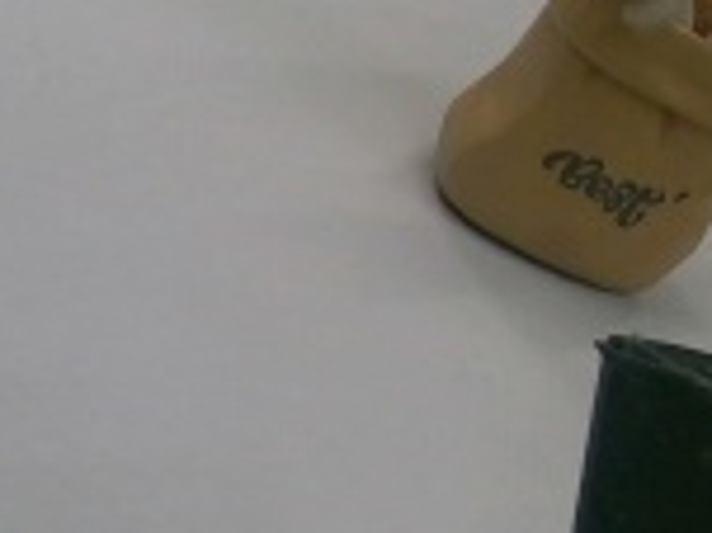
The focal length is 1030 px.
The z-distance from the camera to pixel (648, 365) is 9.9 centimeters.
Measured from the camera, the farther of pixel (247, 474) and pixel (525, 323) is pixel (525, 323).
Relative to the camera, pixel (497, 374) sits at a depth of 28.7 centimeters.
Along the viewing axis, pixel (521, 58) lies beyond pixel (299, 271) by 4.6 centimeters.
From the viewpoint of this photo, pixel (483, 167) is 32.7 centimeters away.
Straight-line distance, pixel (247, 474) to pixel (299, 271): 7.8 centimeters.
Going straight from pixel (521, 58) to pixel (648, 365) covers 23.9 centimeters.
